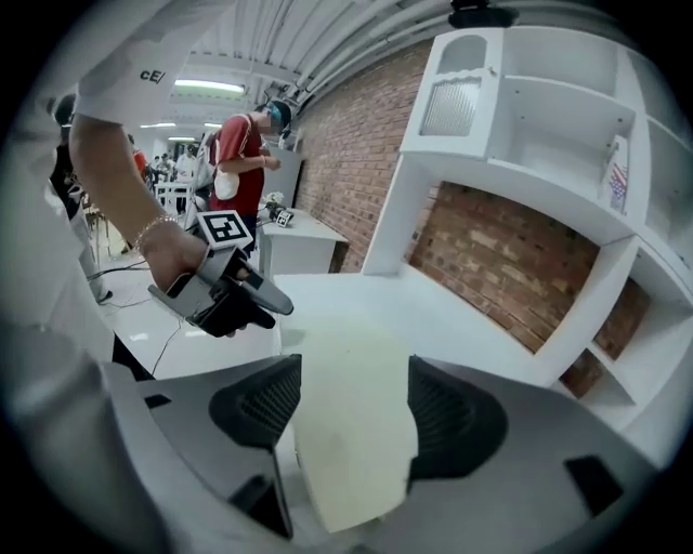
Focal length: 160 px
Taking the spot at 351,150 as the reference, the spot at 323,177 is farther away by 395 millimetres.
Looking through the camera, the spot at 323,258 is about 1222 millimetres away.
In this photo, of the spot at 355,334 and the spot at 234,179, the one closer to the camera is the spot at 355,334.
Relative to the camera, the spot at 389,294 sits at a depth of 627 millimetres.
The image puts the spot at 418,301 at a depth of 656 millimetres.
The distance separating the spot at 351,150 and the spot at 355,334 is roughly 1441 millimetres.
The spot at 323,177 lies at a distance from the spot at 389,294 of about 1540 millimetres.
